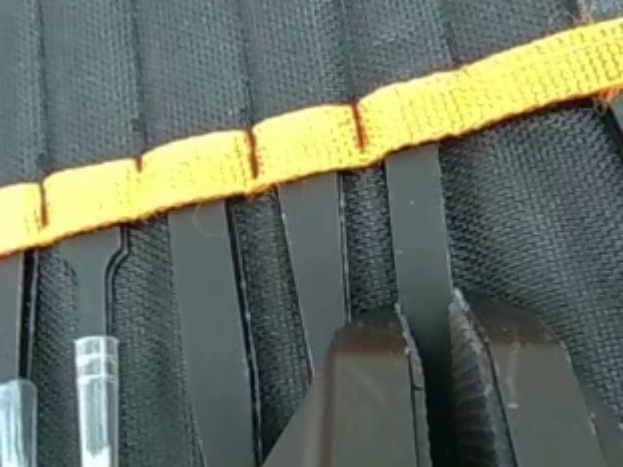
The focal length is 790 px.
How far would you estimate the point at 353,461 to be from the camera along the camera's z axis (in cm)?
6.3

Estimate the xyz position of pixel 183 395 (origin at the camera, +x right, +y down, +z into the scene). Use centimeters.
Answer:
(-1.6, 2.1, 10.1)

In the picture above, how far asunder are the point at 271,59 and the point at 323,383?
0.054 metres

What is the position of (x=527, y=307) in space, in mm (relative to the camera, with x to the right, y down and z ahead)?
(27, 9, 97)

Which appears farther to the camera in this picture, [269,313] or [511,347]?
[269,313]

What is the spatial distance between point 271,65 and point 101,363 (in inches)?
1.82

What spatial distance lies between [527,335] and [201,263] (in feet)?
0.145

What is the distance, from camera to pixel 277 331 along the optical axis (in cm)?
10.2

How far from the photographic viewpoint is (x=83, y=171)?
0.114 metres

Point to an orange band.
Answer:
(321, 135)

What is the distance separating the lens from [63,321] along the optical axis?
0.369ft

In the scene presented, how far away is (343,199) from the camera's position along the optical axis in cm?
10.3

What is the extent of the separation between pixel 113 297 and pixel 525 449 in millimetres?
65

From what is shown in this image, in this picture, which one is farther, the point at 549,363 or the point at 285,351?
the point at 285,351

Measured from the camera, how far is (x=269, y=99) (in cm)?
10.8

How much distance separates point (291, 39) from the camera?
0.111 meters

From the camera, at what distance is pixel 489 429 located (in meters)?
0.070
